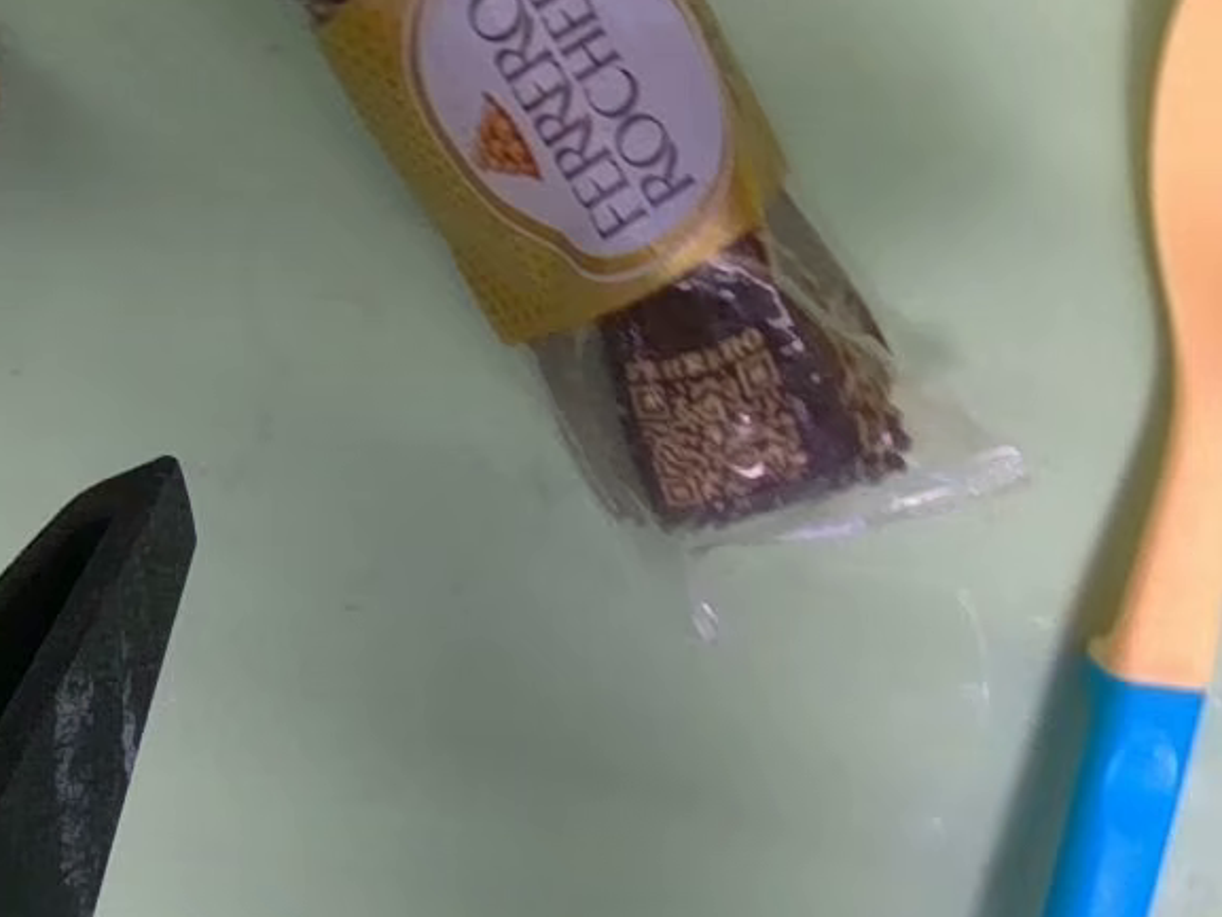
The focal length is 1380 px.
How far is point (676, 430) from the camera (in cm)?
15.8
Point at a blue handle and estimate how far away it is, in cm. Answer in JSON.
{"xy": [1142, 714], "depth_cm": 18.5}
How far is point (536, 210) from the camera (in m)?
0.147
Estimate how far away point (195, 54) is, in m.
0.174
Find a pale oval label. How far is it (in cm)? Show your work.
Pixel: (568, 90)
Opposite edges: (467, 175), (680, 1)
Size in the image = sqrt((680 - 467)**2 + (175 - 1)**2) = 275 px
Real size ~ 2.9 cm
Distance = focal length * real size / size in the image = 1380 * 2.9 / 275 = 14.6 cm
